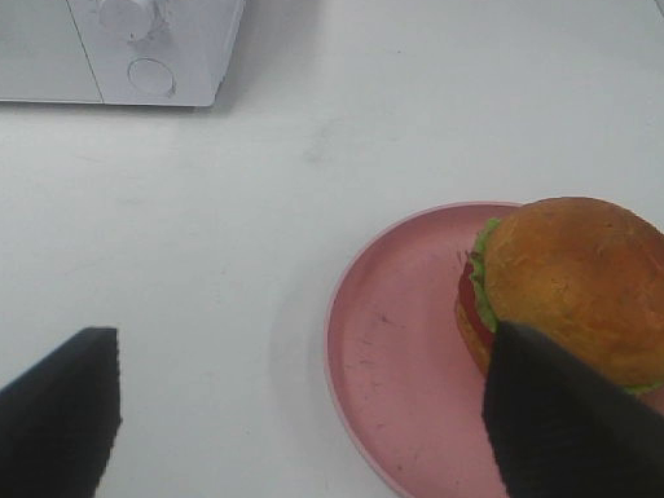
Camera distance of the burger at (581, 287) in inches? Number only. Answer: 12.4
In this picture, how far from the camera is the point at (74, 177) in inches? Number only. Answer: 19.5
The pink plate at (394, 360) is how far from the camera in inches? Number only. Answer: 15.6
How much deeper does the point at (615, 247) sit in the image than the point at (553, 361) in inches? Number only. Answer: 8.6
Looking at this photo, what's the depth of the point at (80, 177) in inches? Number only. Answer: 19.5
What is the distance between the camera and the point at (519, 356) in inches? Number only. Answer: 4.2
